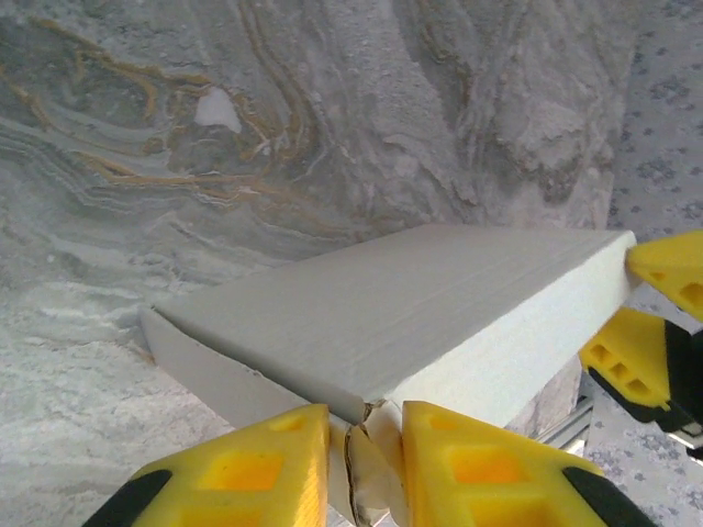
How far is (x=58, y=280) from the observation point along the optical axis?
15.7 cm

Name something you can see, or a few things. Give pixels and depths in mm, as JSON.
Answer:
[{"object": "paper box", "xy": [417, 318], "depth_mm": 137}]

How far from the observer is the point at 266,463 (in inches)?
2.77

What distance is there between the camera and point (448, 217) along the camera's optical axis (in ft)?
1.07

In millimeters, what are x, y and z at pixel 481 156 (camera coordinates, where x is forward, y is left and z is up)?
(347, -101, 87)

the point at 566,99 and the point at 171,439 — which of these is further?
the point at 566,99

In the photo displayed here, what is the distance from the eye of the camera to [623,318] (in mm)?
239

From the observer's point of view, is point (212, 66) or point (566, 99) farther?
point (566, 99)

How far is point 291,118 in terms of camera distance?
0.22m

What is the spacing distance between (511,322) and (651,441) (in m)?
0.69

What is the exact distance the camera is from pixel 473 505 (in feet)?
0.19

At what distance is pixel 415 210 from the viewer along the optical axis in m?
0.30

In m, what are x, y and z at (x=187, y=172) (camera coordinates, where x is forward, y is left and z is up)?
(0.184, 0.073, 0.039)

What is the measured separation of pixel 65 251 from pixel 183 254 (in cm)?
4.5

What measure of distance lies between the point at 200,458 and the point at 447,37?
305mm

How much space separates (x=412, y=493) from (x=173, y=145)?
0.539 feet

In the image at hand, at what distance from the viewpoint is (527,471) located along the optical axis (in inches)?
2.44

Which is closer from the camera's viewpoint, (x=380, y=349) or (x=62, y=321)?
(x=380, y=349)
